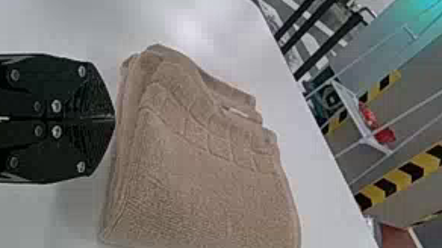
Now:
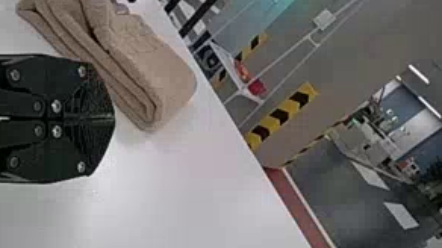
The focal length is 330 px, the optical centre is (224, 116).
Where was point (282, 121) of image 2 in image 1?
[414, 178]
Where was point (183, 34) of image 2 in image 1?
[304, 70]
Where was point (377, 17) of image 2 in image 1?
out of view
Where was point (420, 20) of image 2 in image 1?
out of view
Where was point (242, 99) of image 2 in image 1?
[366, 147]
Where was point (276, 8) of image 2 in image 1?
[414, 45]
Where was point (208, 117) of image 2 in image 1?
[342, 235]
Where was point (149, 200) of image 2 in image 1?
out of view
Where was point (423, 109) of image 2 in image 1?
out of view
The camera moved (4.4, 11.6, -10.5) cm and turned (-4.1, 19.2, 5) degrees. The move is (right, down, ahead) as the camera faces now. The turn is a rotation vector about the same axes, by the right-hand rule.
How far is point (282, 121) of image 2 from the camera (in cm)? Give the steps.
Same point in image 1: (414, 178)
Lens distortion: small
Without the rotation = (414, 178) rotated by (4.1, -19.2, -5) degrees = (289, 138)
Shift in y = 138 - 121 = 17 px
Pixels from centre = 138 - 116 = 22 px
Depth = (focal length · move down - pixels from centre · move ahead) / shift = (330 · 11.6 - 22 · (-10.5)) / 17 = (3828 - (-231)) / 17 = 4059 / 17 = 238.8 cm
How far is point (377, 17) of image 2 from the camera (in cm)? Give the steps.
Same point in image 1: out of view, so can't triangulate
Estimated depth ≈ 210.6 cm
